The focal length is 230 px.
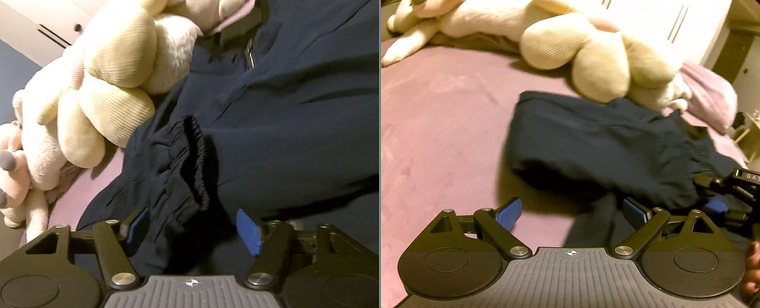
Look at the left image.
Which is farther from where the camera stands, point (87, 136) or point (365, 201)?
point (87, 136)

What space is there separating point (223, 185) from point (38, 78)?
0.887 meters

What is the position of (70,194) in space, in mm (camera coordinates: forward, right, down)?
(751, -430, 144)

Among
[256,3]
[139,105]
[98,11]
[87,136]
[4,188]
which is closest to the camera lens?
[256,3]

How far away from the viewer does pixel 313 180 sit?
125mm

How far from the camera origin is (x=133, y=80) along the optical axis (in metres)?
0.393

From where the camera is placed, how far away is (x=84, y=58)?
17.30 inches

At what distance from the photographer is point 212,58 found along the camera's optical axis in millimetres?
310

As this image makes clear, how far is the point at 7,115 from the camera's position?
161.0cm

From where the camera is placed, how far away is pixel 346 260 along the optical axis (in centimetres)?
5.6

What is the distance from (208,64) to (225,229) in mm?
231

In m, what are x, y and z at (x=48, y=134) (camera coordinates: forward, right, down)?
(0.634, -0.446, -0.063)

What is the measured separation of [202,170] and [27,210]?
1083 mm

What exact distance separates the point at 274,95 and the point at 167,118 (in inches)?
7.41

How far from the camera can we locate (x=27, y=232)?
2.690 ft

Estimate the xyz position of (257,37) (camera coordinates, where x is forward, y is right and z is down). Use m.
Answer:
(0.272, 0.090, -0.155)

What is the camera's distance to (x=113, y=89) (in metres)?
0.420

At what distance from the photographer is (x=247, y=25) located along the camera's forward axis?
0.312 m

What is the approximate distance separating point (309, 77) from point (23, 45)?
266.1 centimetres

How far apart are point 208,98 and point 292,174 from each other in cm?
17.4

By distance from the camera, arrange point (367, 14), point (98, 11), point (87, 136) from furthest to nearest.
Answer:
1. point (98, 11)
2. point (87, 136)
3. point (367, 14)

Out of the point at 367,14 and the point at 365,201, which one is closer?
the point at 365,201

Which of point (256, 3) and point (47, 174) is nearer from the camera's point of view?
point (256, 3)
